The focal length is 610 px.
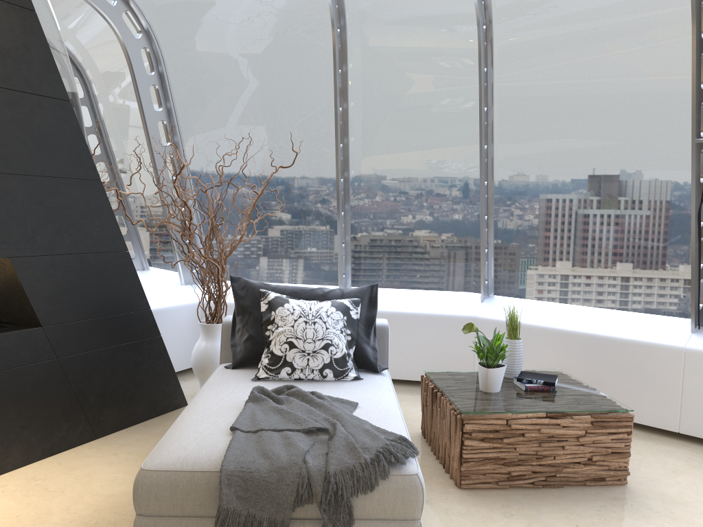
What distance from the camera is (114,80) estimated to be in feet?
15.9

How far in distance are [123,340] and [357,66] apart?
9.12 feet

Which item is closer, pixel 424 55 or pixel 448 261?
pixel 424 55

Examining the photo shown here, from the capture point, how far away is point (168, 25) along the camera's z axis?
197 inches

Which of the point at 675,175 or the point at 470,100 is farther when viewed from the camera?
the point at 470,100

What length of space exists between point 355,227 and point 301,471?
10.8ft

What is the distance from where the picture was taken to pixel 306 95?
5097 millimetres

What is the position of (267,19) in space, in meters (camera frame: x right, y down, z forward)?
(-0.67, -1.94, 4.84)

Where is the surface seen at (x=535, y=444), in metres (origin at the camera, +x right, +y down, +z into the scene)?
(0.98, 0.96, 3.24)

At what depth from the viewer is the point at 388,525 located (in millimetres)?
2416

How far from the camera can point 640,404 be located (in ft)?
13.7

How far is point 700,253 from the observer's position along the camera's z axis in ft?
13.1

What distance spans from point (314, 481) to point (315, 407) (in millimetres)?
631

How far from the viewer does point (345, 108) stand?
16.6 feet

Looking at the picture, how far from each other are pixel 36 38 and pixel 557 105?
346 cm

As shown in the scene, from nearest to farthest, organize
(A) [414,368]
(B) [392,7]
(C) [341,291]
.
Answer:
(C) [341,291]
(B) [392,7]
(A) [414,368]

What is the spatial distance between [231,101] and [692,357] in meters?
4.01

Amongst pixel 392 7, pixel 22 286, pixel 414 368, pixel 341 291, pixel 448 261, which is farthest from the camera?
pixel 448 261

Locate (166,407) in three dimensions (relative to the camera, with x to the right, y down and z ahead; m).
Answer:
(-1.30, 1.02, 4.28)

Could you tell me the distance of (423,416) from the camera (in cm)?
391

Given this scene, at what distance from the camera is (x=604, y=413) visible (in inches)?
130

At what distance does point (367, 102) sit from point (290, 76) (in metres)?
0.68

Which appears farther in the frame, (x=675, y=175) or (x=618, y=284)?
(x=618, y=284)
